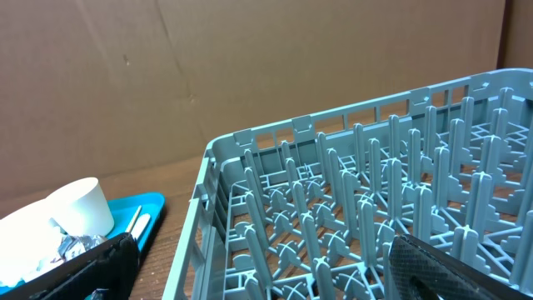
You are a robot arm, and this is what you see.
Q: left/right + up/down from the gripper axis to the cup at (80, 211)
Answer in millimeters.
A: Go 274 mm left and 178 mm down.
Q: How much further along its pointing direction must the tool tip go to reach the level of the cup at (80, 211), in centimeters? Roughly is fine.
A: About 25 cm.
